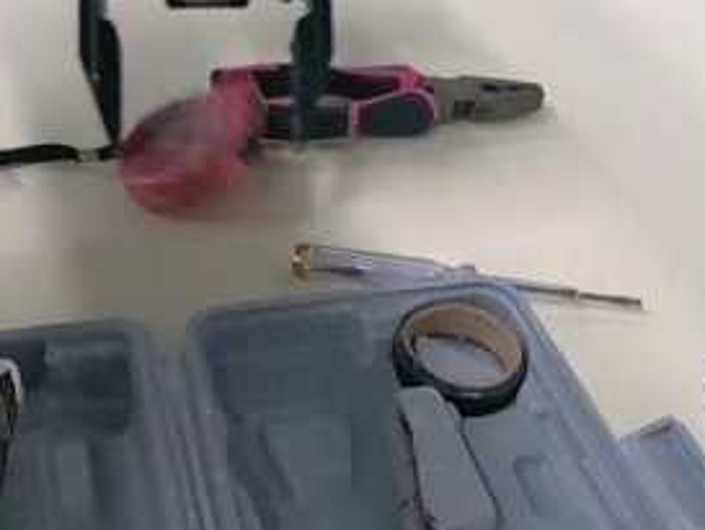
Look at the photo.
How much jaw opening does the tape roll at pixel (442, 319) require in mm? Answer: roughly 42 millimetres
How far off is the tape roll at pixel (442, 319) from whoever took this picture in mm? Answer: Maybe 341 millimetres.
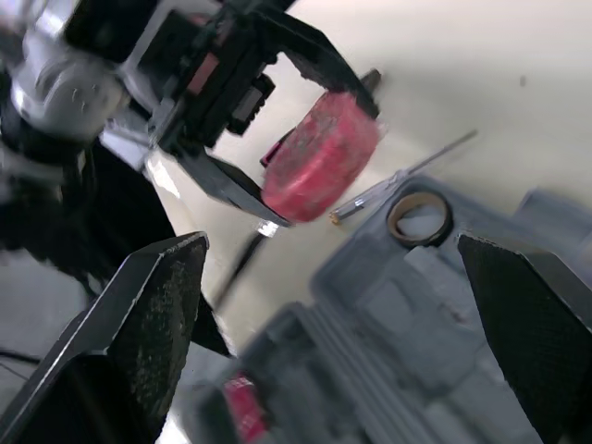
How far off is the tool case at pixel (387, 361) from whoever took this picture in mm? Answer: Maybe 207 millimetres.
